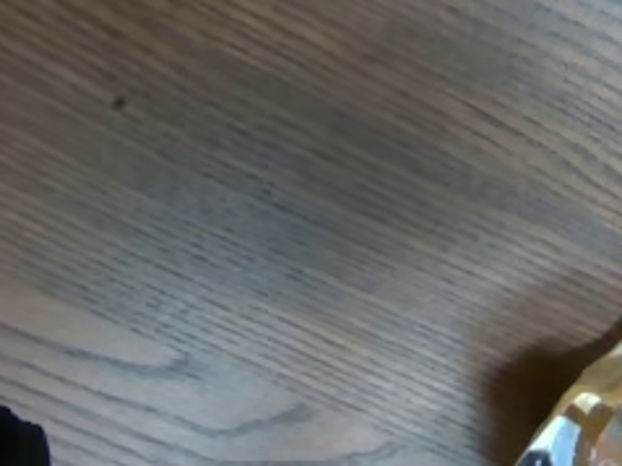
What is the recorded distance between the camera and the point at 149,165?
248 mm

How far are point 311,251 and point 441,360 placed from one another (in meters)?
0.052

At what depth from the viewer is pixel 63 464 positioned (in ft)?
0.952

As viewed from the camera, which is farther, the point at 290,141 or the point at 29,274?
the point at 29,274

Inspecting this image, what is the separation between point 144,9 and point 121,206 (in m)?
0.058

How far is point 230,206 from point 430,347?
0.240 feet

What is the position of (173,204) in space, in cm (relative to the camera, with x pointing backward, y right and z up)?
(-25.1, -3.8, 0.9)

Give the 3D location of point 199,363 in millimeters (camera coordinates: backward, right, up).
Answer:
(-270, -33, -39)

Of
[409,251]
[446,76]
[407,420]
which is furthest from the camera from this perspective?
[407,420]

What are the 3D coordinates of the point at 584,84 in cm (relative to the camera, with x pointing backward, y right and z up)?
(-22.2, 7.5, 4.0)

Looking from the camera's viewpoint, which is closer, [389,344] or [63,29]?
[63,29]

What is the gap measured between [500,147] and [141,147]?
10.1 cm

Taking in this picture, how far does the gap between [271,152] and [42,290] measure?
0.083 meters

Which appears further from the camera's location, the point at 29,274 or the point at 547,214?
the point at 29,274

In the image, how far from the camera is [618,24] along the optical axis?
8.44 inches

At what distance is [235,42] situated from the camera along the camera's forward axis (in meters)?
0.231

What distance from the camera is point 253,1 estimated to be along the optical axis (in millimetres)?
226

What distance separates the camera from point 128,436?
0.929ft

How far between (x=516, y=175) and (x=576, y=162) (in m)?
0.017

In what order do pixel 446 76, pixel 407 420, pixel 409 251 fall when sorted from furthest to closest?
pixel 407 420, pixel 409 251, pixel 446 76

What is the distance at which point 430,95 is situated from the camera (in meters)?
0.229

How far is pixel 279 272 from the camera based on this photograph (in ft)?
0.836

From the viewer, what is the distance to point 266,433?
276 millimetres
